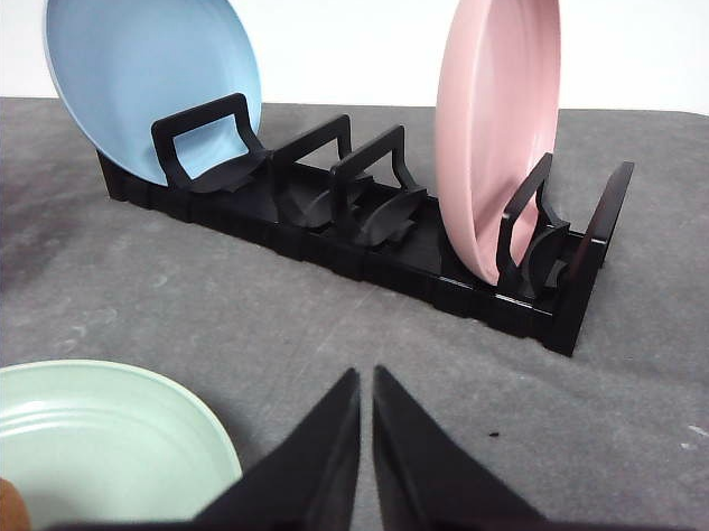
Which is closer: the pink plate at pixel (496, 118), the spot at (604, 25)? The pink plate at pixel (496, 118).
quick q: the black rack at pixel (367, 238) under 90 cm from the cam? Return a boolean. True
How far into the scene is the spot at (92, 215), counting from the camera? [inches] 16.9 in.
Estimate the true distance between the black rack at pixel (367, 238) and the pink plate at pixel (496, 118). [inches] 4.8 in.
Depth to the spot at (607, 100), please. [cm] 67.6 cm.
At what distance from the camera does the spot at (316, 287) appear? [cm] 35.0 cm.
